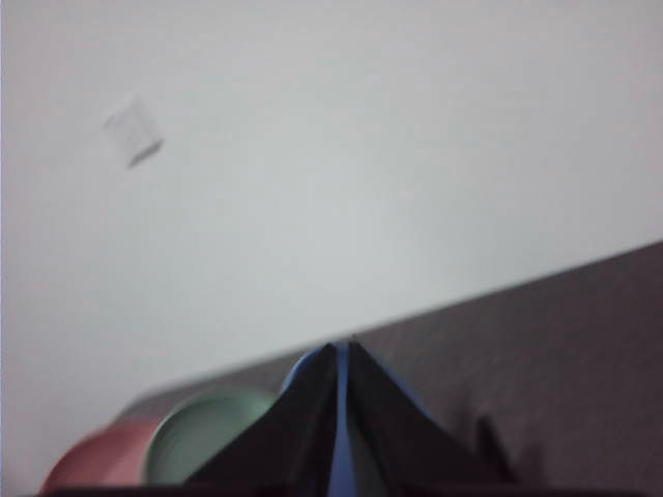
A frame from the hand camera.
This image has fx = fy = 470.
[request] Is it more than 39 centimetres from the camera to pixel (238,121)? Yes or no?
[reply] yes
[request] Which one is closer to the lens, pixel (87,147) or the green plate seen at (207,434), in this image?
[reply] green plate seen at (207,434)
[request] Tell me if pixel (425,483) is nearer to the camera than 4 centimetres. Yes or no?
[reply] no
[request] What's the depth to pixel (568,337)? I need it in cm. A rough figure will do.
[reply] 57
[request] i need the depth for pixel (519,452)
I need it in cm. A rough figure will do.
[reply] 45
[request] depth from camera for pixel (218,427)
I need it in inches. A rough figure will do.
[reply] 19
